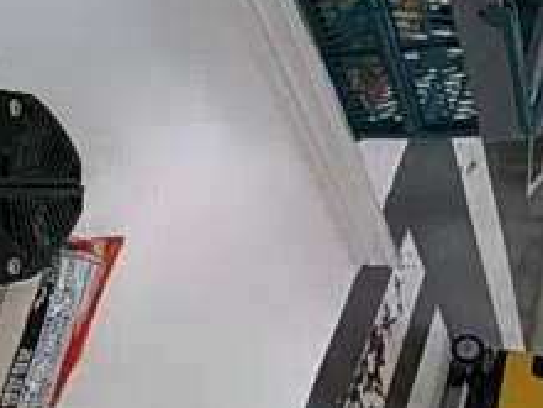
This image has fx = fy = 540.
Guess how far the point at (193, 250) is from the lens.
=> 34.6 centimetres
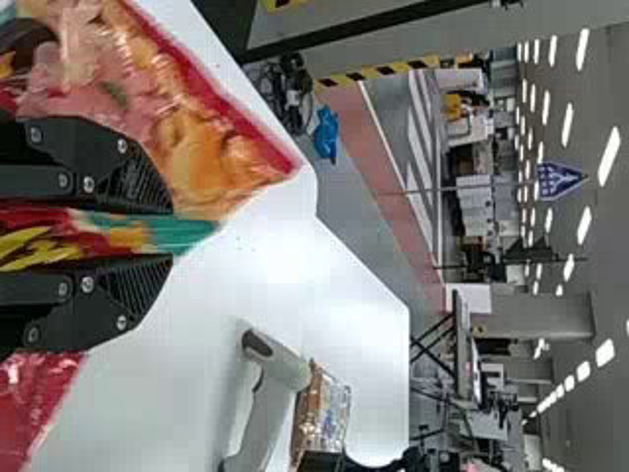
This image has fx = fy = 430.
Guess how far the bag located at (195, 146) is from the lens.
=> 28.1 centimetres
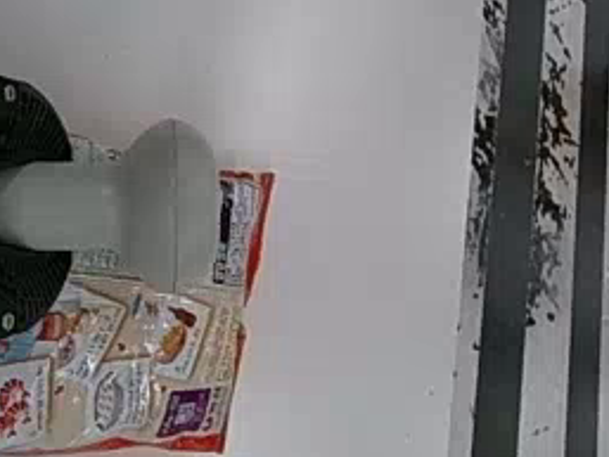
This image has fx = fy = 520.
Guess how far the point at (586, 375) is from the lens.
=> 257.0 centimetres
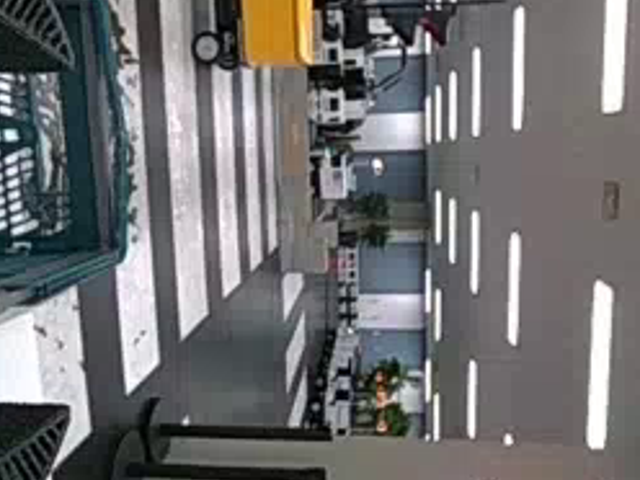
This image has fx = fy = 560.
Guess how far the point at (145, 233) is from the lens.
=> 266.8 centimetres
